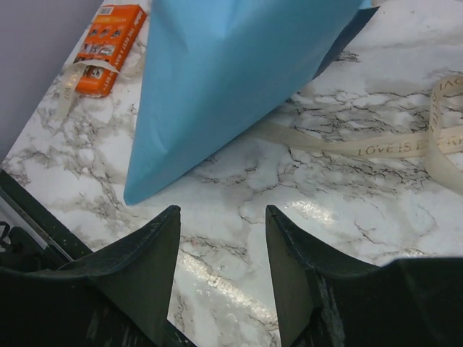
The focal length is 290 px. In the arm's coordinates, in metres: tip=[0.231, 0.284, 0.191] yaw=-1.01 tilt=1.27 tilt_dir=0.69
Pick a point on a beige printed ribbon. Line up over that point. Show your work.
Beige printed ribbon: at (435, 142)
Going straight down, the gripper lands at: (291, 249)
Gap right in the image: about 0.151 m
Gap up in the image: about 0.092 m
Image right, in the arm's axes = (cos(yaw), sin(yaw)) = (cos(-1.01), sin(-1.01)) = (0.532, -0.847)
Image up, in the arm's axes = (-sin(yaw), cos(yaw)) = (0.847, 0.532)
Move = gap right * image right + gap up * image up = 0.151 * (0.532, -0.847) + 0.092 * (0.847, 0.532) = (0.158, -0.079) m
Target = tip + move = (0.231, 0.284) + (0.158, -0.079) = (0.389, 0.205) m
Length of the move = sqrt(0.158^2 + (-0.079)^2) = 0.177 m
Lined up to begin with (within 0.02 m)? 0.177 >= 0.02, so no
